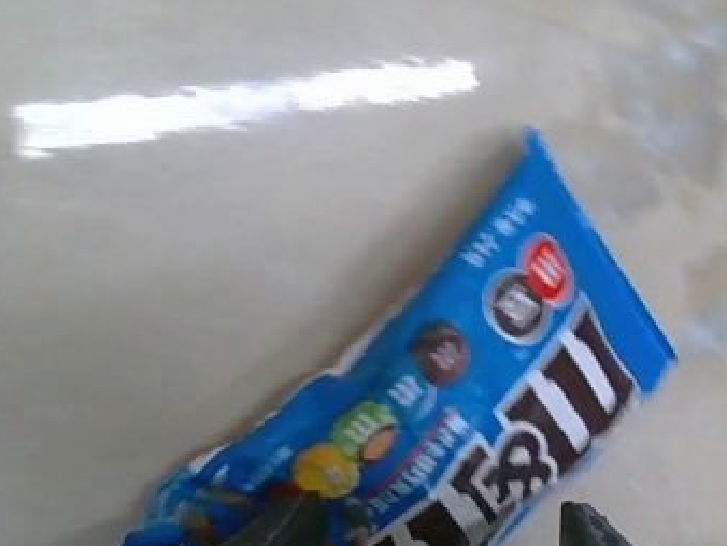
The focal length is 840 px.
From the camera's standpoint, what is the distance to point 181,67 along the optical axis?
0.157m

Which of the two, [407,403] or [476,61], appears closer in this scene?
[407,403]

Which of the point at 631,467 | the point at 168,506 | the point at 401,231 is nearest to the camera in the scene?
the point at 168,506

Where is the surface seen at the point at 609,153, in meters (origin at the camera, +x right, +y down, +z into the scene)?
(0.056, -0.027, 0.189)

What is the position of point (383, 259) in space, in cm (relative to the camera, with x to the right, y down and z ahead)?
(0.4, -0.3, 17.0)

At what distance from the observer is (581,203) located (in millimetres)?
186

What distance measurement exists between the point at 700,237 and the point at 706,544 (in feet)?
0.261

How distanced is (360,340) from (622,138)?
0.077 m

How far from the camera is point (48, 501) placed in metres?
0.149

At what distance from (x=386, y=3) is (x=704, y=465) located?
133mm

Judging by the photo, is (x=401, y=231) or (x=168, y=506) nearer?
(x=168, y=506)

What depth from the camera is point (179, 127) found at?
15.7 cm

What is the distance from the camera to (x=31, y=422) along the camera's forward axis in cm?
14.9

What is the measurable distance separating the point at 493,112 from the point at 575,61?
0.94 inches

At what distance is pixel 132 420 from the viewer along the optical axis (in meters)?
0.154

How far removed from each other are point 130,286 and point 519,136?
8.4 cm

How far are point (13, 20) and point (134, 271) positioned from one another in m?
0.043

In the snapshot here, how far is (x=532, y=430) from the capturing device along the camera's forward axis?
0.157 m

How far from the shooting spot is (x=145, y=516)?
0.153 m

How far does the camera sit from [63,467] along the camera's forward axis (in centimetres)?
15.0

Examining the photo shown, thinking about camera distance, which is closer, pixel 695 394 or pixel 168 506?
pixel 168 506

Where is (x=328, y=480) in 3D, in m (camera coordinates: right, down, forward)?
(-0.006, 0.037, 0.149)

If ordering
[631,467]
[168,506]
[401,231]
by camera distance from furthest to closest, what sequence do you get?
[631,467]
[401,231]
[168,506]
